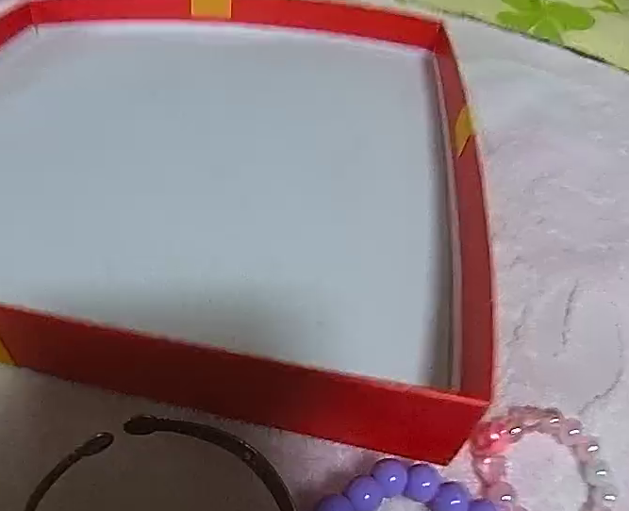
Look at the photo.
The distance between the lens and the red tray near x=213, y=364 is 13.0 centimetres.
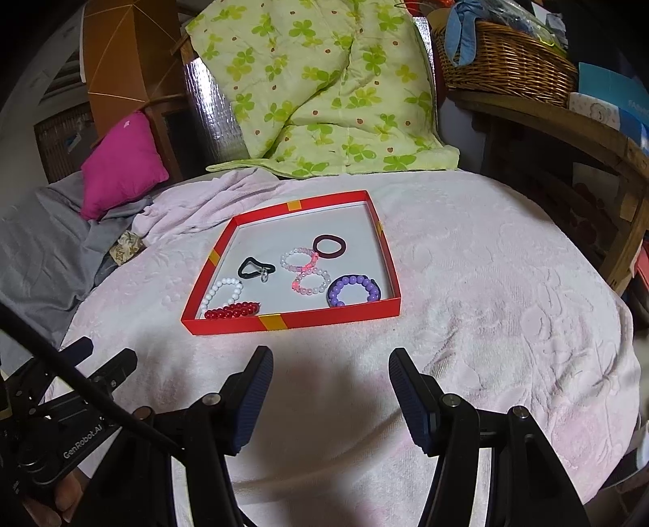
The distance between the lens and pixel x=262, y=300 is 31.3 centimetres.
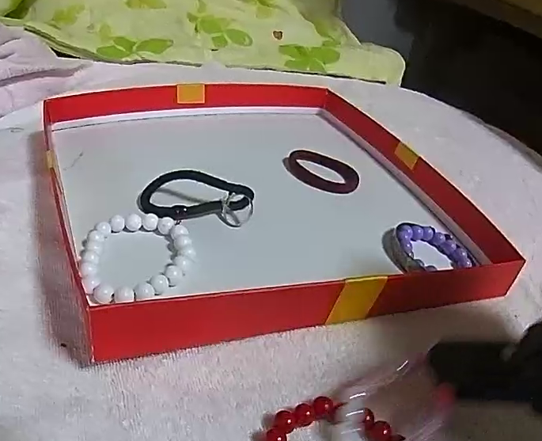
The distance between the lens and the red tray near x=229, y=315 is 20.2 centimetres.
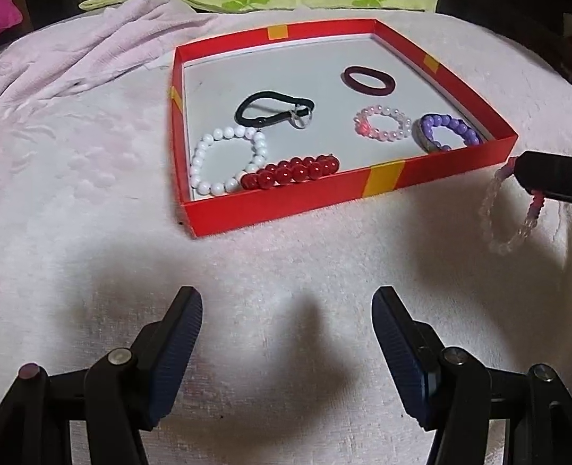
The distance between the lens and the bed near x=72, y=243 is 19.8 centimetres.
